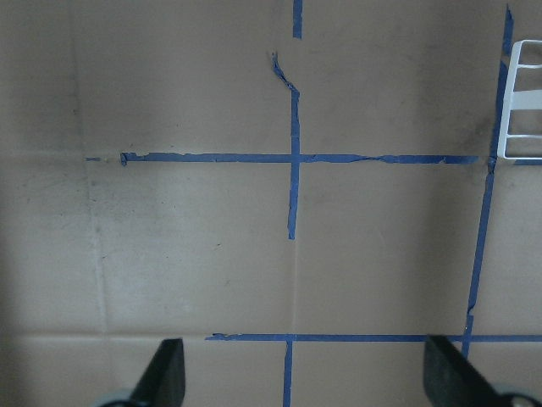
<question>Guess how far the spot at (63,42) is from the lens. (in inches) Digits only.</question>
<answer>17.2</answer>
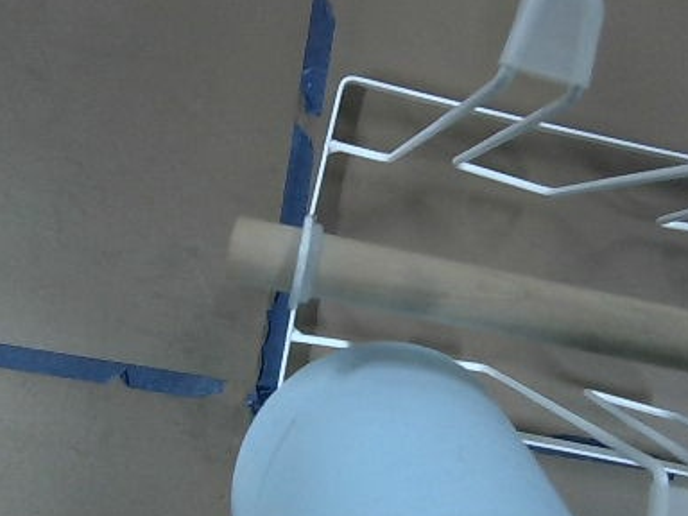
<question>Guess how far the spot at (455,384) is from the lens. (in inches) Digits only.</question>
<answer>6.8</answer>
